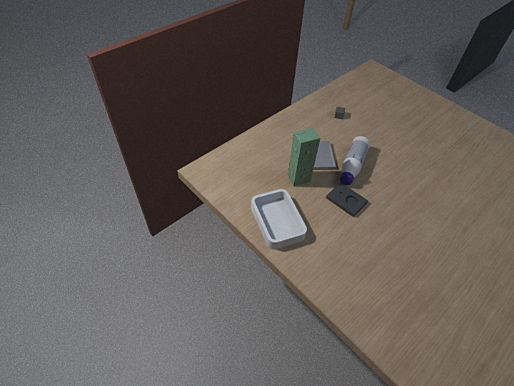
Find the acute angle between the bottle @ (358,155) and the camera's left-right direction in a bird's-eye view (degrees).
65
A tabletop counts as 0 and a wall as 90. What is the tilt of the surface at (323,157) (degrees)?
0
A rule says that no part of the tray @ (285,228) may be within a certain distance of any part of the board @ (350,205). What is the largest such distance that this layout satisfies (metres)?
0.087
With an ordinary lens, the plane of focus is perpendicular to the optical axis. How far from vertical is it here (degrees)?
51
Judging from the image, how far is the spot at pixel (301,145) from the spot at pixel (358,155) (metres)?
0.188
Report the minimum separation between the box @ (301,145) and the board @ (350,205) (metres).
0.055
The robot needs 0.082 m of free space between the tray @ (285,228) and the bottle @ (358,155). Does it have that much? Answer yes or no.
Yes
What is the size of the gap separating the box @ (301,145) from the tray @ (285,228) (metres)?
0.040
